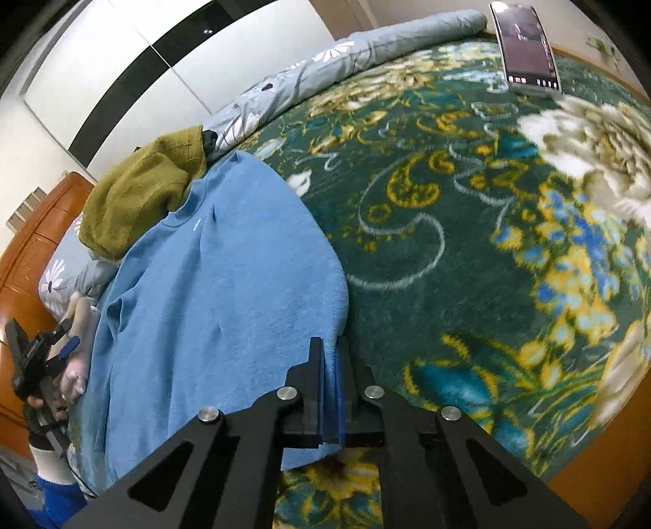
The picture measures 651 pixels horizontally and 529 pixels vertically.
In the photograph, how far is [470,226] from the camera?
12.9cm

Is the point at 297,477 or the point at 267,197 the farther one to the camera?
the point at 267,197

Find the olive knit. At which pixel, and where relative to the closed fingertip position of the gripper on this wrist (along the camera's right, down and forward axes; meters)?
[142,195], offset (-0.390, -0.215, 0.277)

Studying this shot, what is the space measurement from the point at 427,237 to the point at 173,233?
1.329 feet

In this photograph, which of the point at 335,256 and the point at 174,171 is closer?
the point at 335,256

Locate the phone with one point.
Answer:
(527, 49)

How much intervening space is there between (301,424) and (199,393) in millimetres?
132

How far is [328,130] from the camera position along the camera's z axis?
0.933 ft

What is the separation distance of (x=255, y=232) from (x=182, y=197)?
367 millimetres

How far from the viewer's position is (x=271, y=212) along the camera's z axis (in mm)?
222

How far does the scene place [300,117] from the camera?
375 mm

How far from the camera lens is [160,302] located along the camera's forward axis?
0.246 meters

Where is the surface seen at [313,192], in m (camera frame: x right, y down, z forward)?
(-0.011, -0.080, 0.220)

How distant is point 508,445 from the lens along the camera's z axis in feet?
0.229

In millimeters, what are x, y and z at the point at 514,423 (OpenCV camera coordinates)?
(86, 65, 74)

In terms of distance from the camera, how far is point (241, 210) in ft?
0.839

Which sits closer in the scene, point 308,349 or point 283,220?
point 308,349

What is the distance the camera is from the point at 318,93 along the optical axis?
1.398 feet

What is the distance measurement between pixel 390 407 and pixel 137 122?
2087 millimetres
